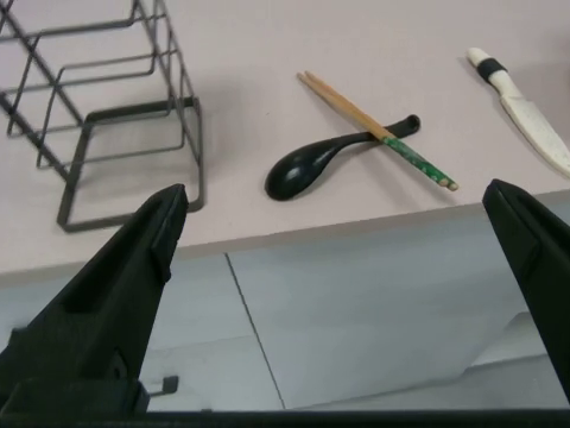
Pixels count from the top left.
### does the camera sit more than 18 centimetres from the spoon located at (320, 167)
yes

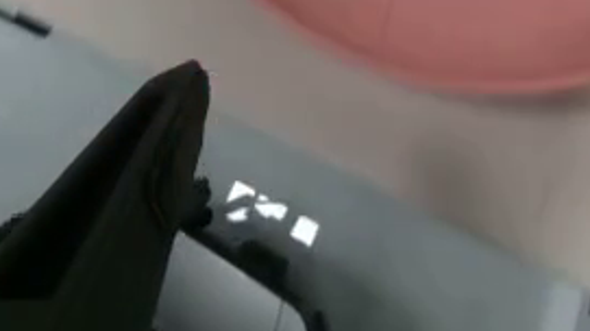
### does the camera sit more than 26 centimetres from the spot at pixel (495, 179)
no

